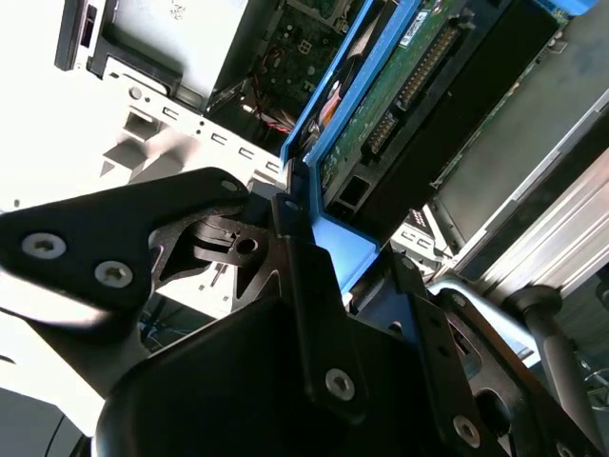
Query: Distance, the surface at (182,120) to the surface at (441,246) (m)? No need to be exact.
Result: 0.25 m
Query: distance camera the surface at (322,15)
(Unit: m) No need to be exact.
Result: 0.36 m
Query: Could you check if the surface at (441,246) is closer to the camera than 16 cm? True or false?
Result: false
